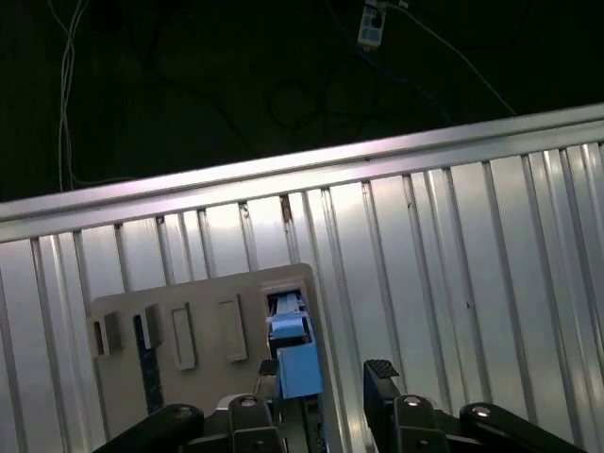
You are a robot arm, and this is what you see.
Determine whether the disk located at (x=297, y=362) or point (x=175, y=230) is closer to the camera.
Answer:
the disk located at (x=297, y=362)
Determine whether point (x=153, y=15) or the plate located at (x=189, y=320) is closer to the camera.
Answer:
the plate located at (x=189, y=320)
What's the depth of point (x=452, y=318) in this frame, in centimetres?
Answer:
36.2 cm
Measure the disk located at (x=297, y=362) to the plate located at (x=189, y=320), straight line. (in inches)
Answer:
6.9 in
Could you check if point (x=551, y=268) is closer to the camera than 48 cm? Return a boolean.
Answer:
true
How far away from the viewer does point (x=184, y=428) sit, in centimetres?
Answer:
10.3 cm
